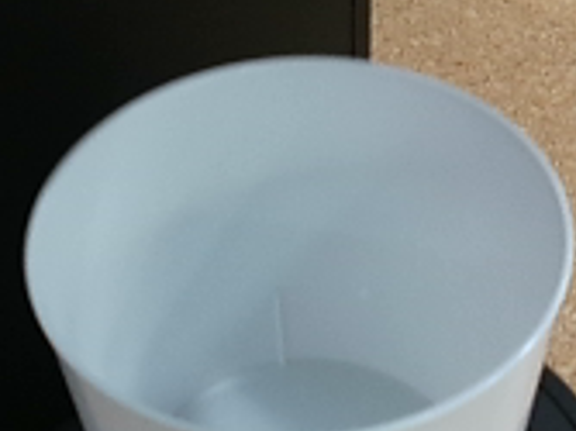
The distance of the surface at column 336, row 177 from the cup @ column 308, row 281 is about 3 cm.
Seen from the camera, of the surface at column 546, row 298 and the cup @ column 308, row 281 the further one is the cup @ column 308, row 281.
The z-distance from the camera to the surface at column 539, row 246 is 15 cm.
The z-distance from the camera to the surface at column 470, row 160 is 16 cm.
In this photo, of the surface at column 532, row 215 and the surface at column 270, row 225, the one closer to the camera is the surface at column 532, row 215.
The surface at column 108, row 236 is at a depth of 17 cm.
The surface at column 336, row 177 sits 18 cm from the camera.
